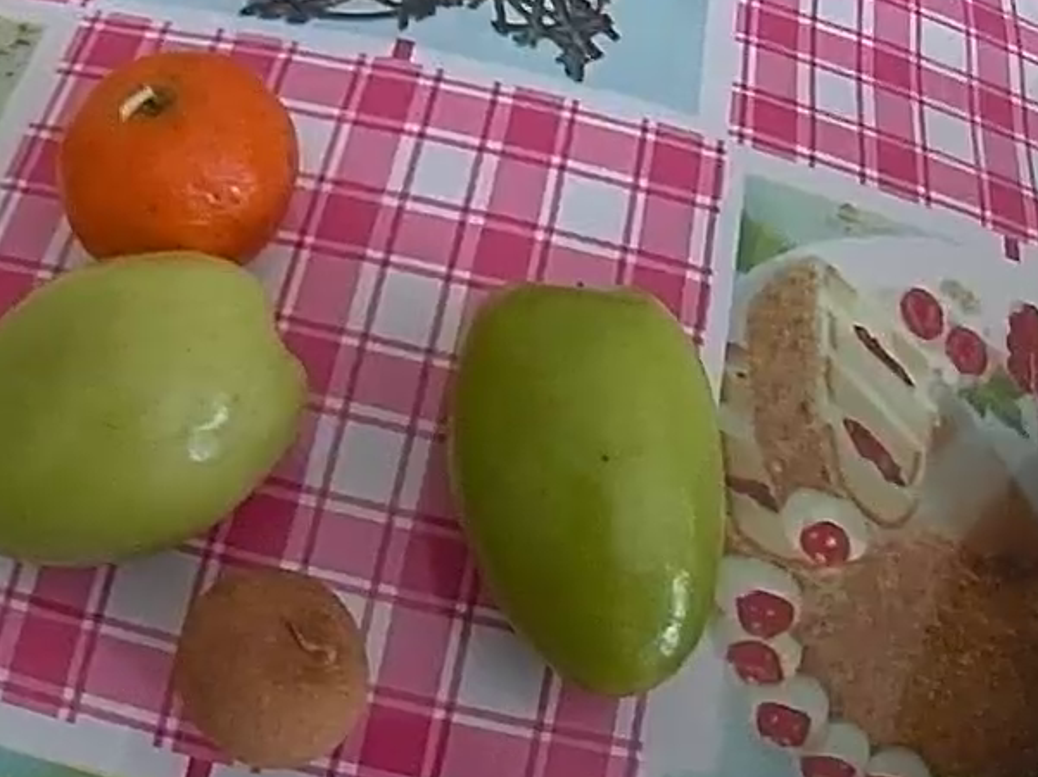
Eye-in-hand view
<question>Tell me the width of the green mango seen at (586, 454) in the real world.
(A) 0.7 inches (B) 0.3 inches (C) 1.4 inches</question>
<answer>C</answer>
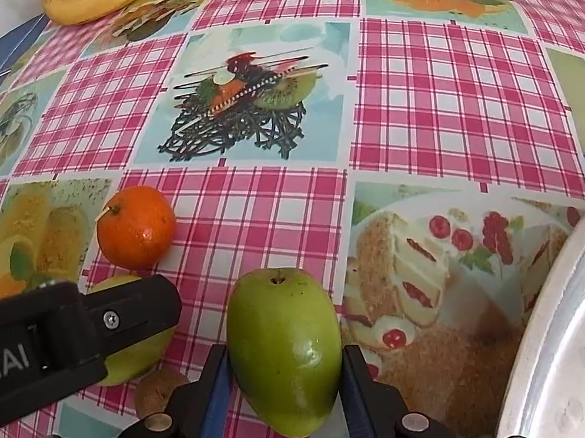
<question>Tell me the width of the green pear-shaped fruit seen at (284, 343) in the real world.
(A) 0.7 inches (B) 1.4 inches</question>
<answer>B</answer>
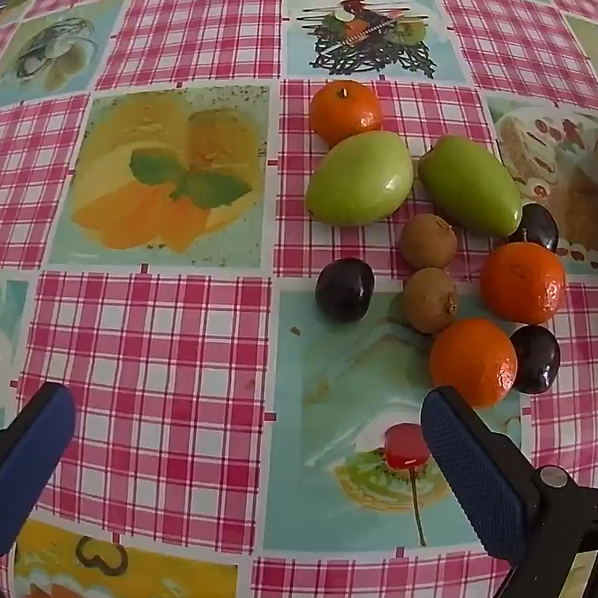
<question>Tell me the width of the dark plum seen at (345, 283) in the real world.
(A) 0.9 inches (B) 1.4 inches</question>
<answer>A</answer>
